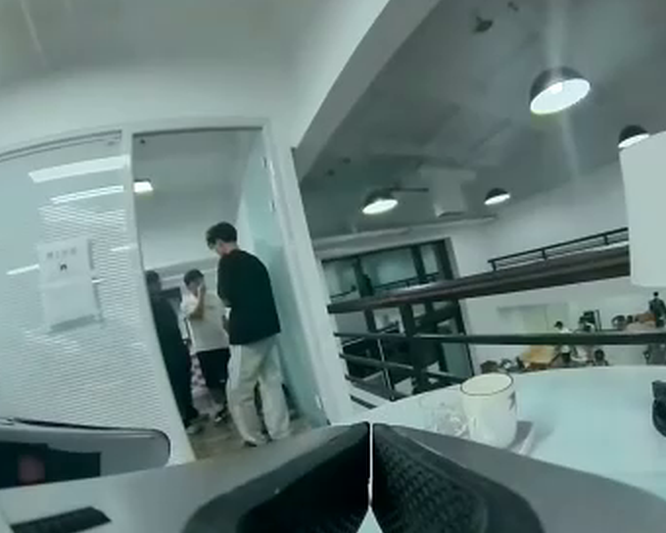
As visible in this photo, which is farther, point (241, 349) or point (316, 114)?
point (241, 349)

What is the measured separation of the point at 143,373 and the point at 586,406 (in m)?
1.877

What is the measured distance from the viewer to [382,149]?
4364 millimetres

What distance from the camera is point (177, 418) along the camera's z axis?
1.481 metres

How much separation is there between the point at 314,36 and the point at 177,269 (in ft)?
9.649

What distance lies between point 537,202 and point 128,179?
6.365m

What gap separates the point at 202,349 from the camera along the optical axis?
303.3 centimetres

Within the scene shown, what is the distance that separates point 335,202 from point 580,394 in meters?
4.785

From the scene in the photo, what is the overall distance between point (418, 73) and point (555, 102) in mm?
1497

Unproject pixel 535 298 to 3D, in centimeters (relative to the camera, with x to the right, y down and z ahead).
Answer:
(417.7, 63.4, 525.6)

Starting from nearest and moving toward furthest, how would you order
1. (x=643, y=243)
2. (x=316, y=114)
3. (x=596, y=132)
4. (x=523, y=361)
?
(x=643, y=243), (x=316, y=114), (x=596, y=132), (x=523, y=361)

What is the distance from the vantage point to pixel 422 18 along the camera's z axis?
3.470ft

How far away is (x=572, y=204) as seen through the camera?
14.531ft

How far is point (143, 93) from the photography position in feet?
5.575

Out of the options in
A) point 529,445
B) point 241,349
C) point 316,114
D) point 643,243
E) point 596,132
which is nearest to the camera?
point 643,243

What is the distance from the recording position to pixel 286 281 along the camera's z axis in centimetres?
201.0

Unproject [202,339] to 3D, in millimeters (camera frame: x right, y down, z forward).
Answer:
(-1408, 767, 3050)

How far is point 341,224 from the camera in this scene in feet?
16.597

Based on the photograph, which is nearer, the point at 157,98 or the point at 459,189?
the point at 157,98

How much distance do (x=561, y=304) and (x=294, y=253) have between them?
5.549 m

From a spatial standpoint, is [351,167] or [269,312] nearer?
[269,312]

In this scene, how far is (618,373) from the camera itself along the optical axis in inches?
15.44

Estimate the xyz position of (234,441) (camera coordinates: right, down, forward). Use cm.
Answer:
(-90.6, 151.6, 233.6)
